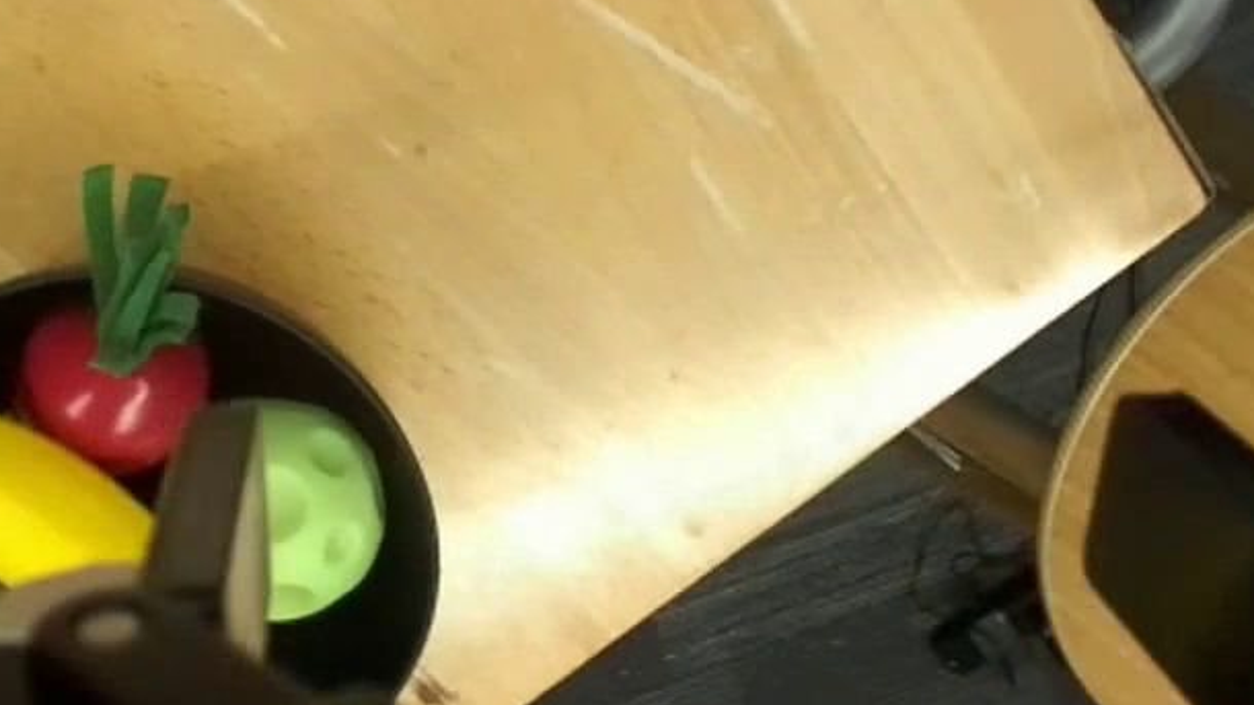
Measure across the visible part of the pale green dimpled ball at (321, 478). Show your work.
Physical span ≈ 5.5 cm
Endpoints: (316, 408), (330, 605)
Span in the image = √((330 - 316)² + (605 - 408)²) = 197 px
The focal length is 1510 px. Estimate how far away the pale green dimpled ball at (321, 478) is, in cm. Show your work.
Distance = focal length · physical span / span in the image = 1510 · 5.5 / 197 = 42.2 cm
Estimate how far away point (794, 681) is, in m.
1.579
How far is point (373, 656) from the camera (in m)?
0.440
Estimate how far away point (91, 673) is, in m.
0.106
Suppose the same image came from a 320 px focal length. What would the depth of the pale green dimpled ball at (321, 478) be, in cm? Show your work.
Distance = focal length · physical span / span in the image = 320 · 5.5 / 197 = 8.9 cm
